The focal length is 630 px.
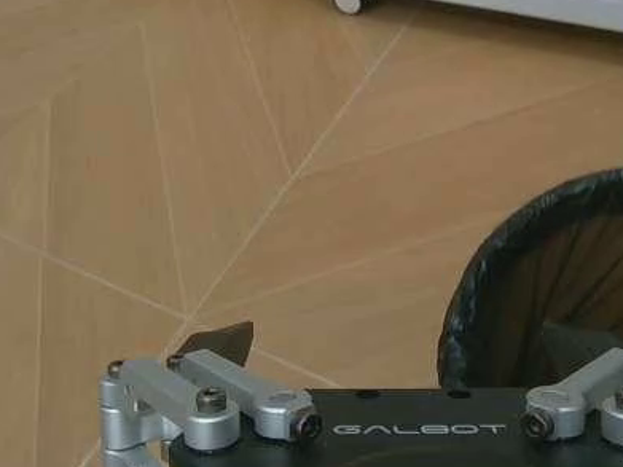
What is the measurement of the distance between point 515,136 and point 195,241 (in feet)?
1.329

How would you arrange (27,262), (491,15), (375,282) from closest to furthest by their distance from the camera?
(375,282)
(27,262)
(491,15)

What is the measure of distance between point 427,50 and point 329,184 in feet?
0.910

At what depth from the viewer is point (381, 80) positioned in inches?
33.66

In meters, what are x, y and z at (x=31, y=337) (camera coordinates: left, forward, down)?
(0.295, 0.701, 0.109)

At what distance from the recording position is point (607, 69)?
0.788m

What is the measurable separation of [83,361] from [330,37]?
22.02 inches

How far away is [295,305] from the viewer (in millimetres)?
663

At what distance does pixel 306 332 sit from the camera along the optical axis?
0.641m

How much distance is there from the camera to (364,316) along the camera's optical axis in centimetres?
64.0

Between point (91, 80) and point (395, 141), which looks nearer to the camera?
point (395, 141)

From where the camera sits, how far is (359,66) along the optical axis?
881mm

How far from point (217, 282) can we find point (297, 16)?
0.489 metres

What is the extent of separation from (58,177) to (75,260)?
5.91 inches

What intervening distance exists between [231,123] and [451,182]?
0.311m

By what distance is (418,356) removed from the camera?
0.603 meters

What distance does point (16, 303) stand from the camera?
73.2 centimetres

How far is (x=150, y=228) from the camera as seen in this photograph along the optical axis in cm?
76.2

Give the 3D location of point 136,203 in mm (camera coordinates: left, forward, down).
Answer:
(214, 792, -38)

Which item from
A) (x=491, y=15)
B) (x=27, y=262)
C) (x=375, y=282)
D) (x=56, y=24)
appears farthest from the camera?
(x=56, y=24)

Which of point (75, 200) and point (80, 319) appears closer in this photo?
point (80, 319)

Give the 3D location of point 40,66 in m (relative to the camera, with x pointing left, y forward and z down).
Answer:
(0.423, 1.006, -0.263)

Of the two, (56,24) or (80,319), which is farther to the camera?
(56,24)
